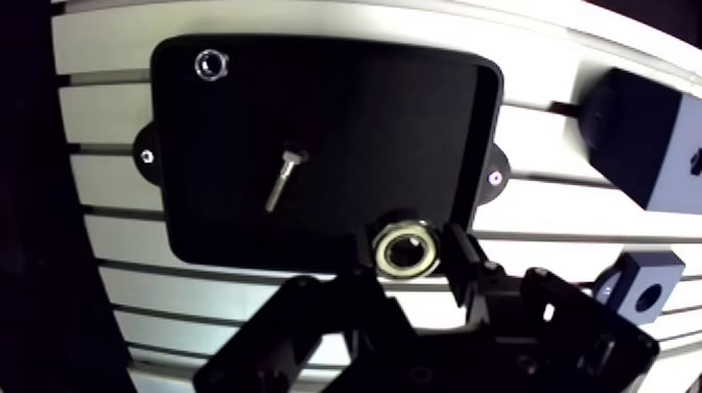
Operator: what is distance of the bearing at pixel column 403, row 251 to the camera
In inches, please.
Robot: Approx. 7.2 in
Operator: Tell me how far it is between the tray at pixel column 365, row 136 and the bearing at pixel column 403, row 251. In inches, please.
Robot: Approx. 3.1 in
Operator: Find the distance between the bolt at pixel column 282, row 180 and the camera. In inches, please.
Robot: Approx. 9.3 in
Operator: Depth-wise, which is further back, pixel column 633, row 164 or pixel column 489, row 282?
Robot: Pixel column 633, row 164
